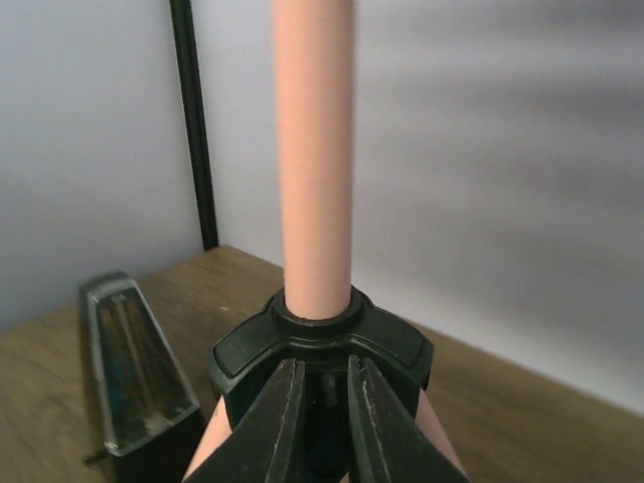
Input: How far apart are the jaw tips and the pink post at (314,29) (cm)?
Output: 8.2 centimeters.
Input: What is the remaining forward travel for the fingers to reach the metronome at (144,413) (cm)?
Output: 17.3 centimeters.
Input: Give me the in-plane correction for aiming the gripper at the metronome. Use cm.
Output: 15.9 centimeters left; 21.0 centimeters down.
